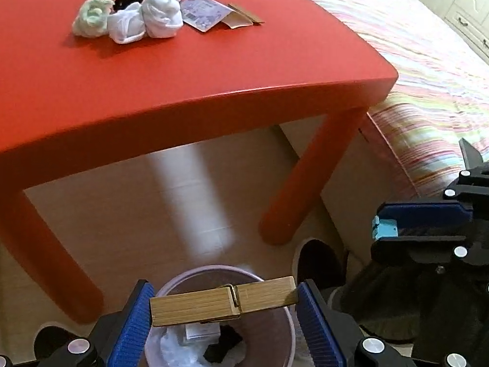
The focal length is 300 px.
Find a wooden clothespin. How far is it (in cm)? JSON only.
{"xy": [223, 302], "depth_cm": 11.6}
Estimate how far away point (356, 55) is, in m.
0.313
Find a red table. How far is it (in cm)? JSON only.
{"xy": [174, 90], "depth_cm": 20.3}
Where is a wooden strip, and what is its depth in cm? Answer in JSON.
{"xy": [247, 14], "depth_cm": 29.3}
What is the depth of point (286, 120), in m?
0.268
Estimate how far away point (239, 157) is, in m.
0.812
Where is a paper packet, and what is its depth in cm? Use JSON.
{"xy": [206, 12], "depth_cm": 25.8}
